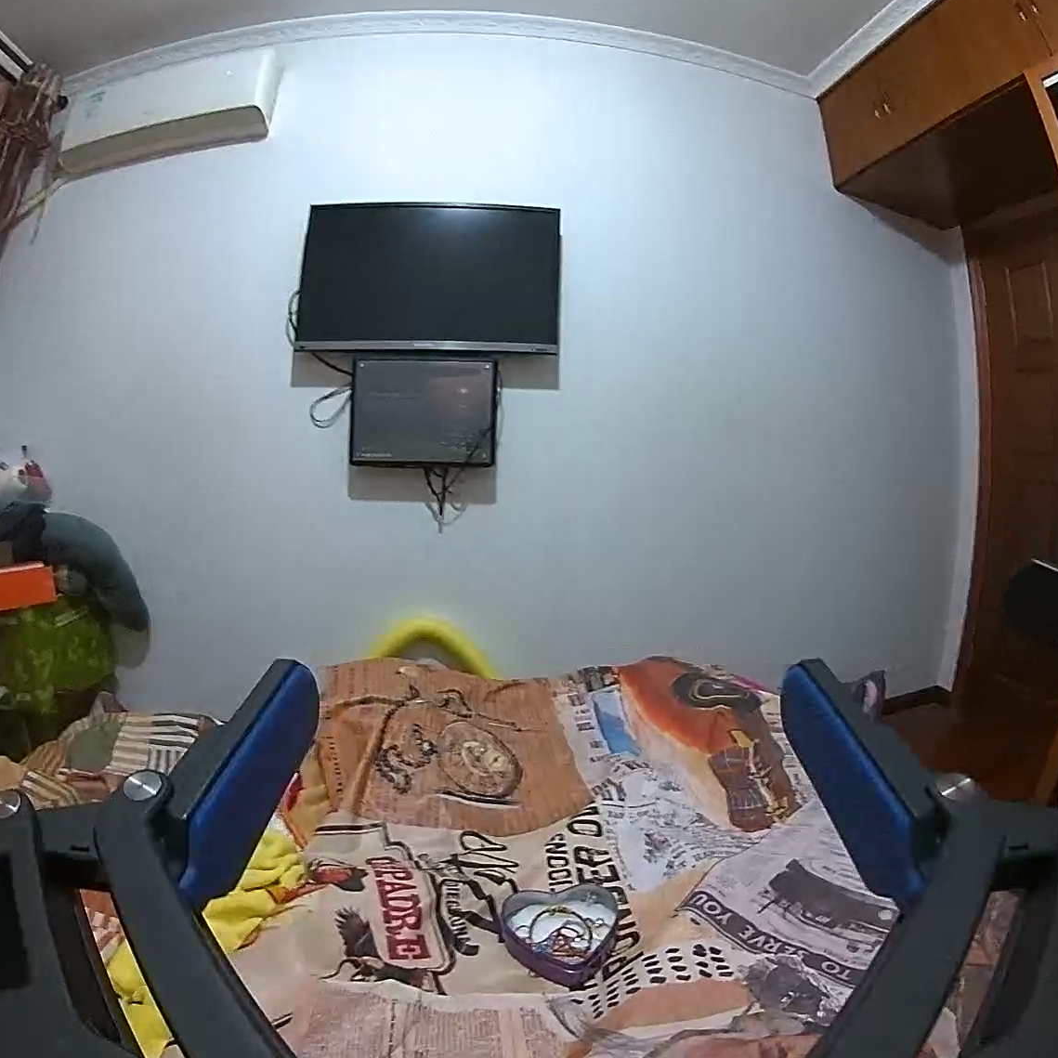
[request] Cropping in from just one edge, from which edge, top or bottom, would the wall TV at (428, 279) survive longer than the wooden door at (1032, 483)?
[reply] Bottom
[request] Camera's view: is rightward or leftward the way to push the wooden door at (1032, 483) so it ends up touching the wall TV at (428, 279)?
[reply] Leftward
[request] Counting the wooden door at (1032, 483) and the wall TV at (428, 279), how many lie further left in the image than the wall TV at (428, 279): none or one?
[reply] None
